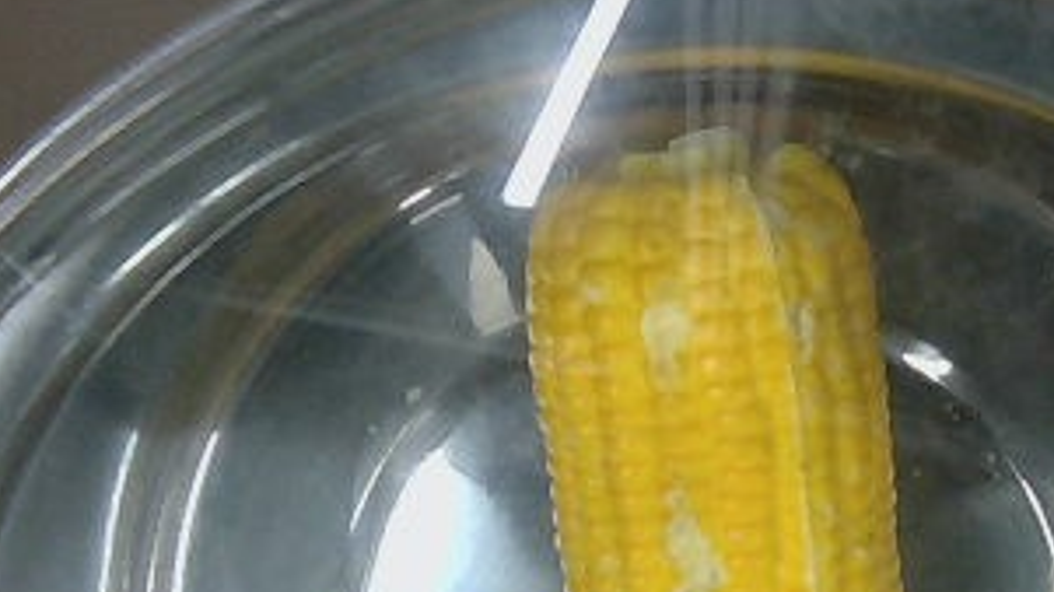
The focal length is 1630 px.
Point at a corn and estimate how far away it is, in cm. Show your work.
Pixel: (702, 303)
Endpoints: (555, 510), (890, 478)
Span in the image = √((890 - 555)² + (510 - 478)²) = 337 px
True span ≈ 4.9 cm
Distance from the camera = focal length · true span / span in the image = 1630 · 4.9 / 337 = 23.7 cm
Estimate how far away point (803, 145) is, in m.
0.224
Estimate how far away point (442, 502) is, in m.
0.279
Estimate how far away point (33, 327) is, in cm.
19.3
